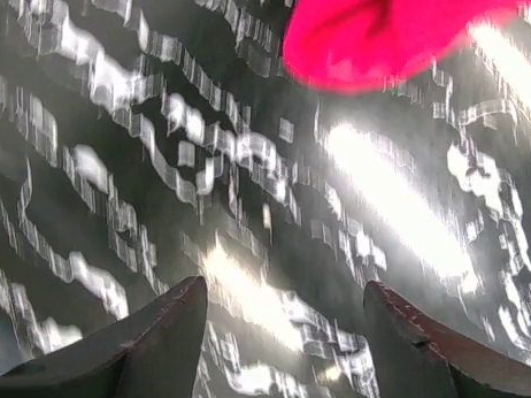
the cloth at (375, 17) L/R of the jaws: right
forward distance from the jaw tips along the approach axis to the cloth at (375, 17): 196 millimetres
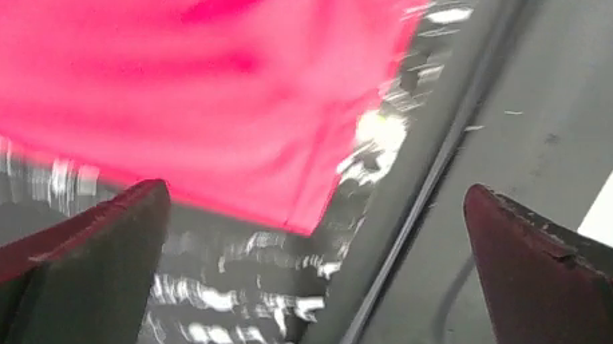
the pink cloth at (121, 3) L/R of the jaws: left
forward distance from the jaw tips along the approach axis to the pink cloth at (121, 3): 153 millimetres
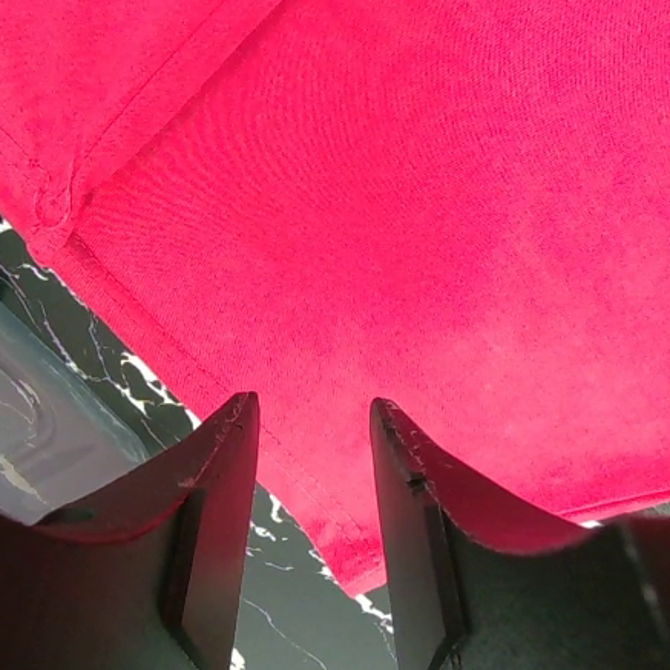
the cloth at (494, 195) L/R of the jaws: right
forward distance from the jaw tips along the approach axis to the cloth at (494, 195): 39 millimetres
